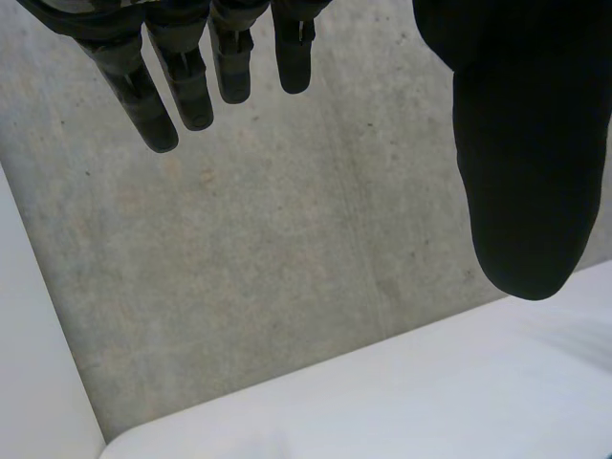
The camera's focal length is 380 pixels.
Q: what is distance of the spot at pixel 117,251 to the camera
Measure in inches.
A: 26.3 in
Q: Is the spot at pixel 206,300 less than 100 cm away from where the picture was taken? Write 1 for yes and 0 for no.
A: 1
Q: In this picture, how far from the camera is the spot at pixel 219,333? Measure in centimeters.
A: 71.1 cm
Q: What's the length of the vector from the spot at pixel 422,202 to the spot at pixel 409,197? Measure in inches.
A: 1.1 in
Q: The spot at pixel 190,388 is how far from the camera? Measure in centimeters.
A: 71.0 cm
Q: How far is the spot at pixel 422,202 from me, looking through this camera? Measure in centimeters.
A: 75.8 cm
